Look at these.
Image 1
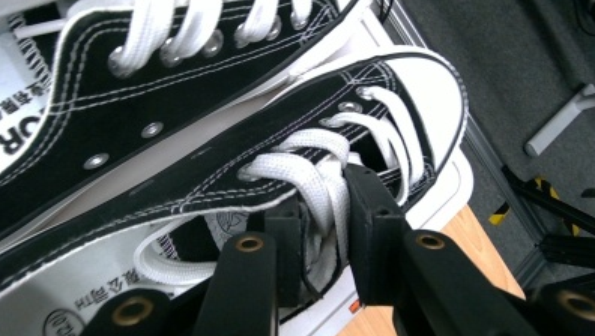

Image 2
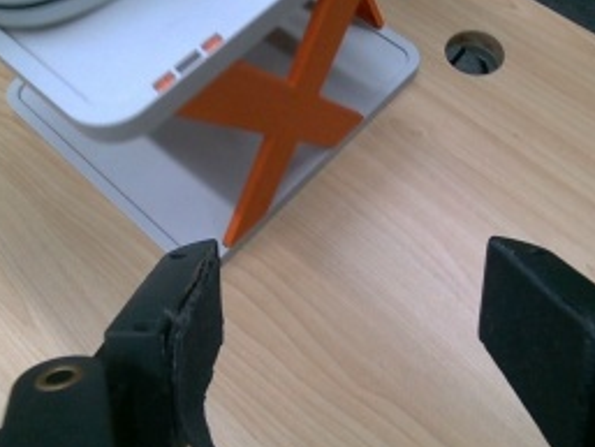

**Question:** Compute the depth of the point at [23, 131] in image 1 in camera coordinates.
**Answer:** 0.12m.

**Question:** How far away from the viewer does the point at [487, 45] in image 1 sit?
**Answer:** 1.33m.

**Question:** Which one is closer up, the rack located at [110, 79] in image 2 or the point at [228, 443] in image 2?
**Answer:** The rack located at [110, 79] in image 2.

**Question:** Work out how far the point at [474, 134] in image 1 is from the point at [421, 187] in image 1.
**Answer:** 1.29m.

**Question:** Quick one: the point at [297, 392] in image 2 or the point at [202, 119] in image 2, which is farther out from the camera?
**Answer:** The point at [297, 392] in image 2.

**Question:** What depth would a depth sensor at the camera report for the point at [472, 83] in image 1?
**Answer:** 1.29m.

